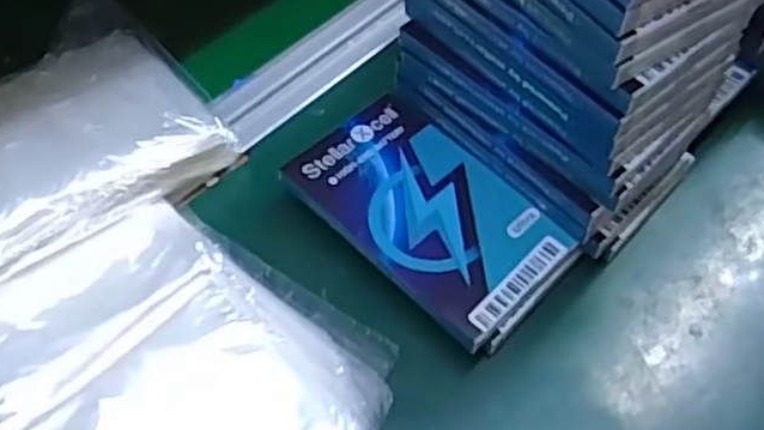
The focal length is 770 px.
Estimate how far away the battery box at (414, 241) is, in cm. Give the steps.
Edges: (336, 129), (534, 307)
Real span ≈ 13.1 cm
Span in pixels = √((534 - 336)² + (307 - 129)²) = 266 px
Depth = focal length × real span / span in pixels = 770 × 13.1 / 266 = 37.9 cm
